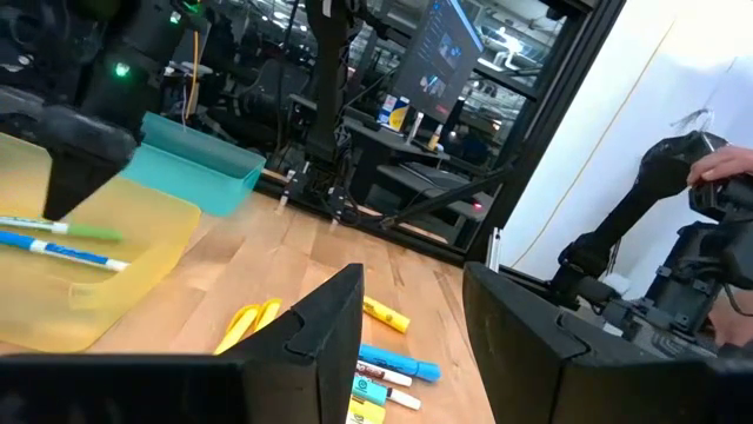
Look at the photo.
If this photo were mirrored left to right, would the blue marker at pixel (12,239) end up on the left half?
no
Measuring the green-and-white marker at pixel (74,230)'s sideways offset from the gripper along the camera's right-to-left axis, is it positive or negative?
positive
Which direction, left or right, would you tug the blue marker at pixel (12,239) to get it nearer the middle of the image?
right
When adding a border on one side to centre the green-and-white marker at pixel (74,230), which side gets the border, left or right?
left
